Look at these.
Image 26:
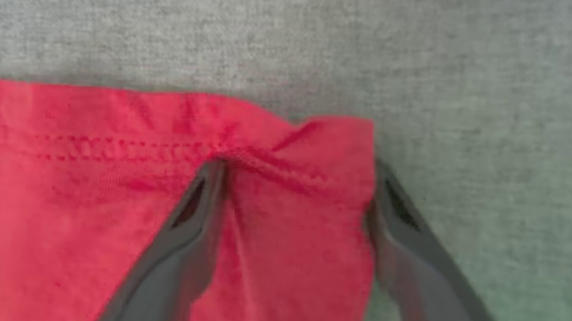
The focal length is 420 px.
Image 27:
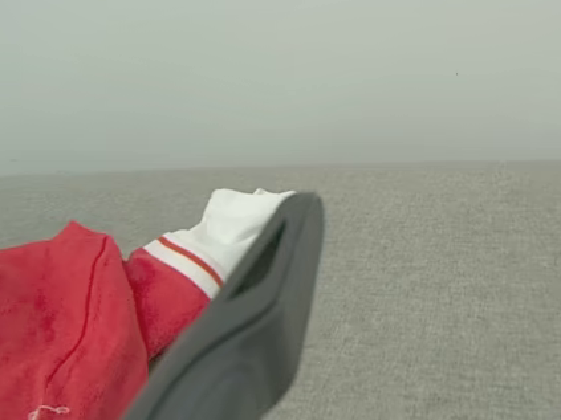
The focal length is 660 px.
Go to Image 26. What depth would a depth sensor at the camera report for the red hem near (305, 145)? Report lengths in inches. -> 3.6
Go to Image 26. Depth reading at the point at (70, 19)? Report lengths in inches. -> 4.1
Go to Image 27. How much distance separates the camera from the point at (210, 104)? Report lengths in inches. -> 28.0
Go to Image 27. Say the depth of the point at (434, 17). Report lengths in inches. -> 22.4
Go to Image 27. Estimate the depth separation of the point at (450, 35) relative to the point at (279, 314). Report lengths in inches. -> 19.1
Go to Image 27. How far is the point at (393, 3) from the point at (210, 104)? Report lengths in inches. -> 9.1
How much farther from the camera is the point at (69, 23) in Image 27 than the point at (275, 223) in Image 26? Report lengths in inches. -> 24.5
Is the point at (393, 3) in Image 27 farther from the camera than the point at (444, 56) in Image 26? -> yep
